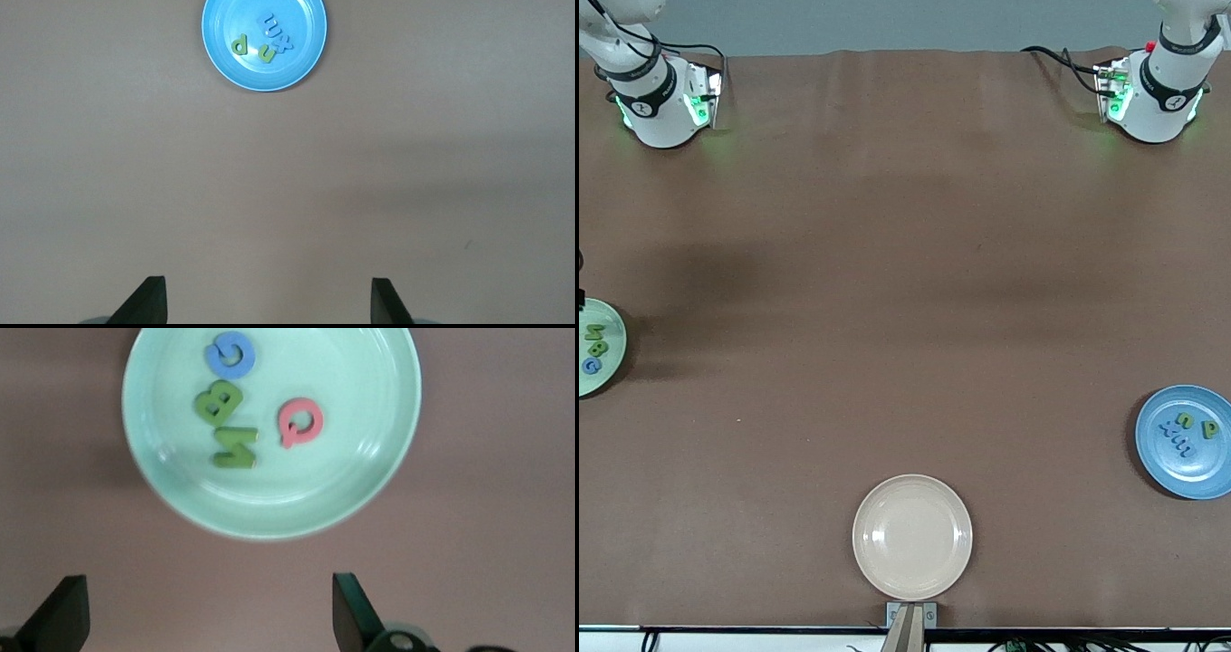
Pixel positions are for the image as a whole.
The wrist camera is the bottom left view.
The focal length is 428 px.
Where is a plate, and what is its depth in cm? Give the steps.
Pixel: (358, 360)
Endpoints: (122, 395), (421, 395)
Apparent size = 421 - 122 = 299 px
True size ~ 19.5 cm
Depth = focal length * true size / apparent size = 428 * 19.5 / 299 = 27.9 cm
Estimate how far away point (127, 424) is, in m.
0.280
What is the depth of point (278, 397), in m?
0.299
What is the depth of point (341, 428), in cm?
30.6
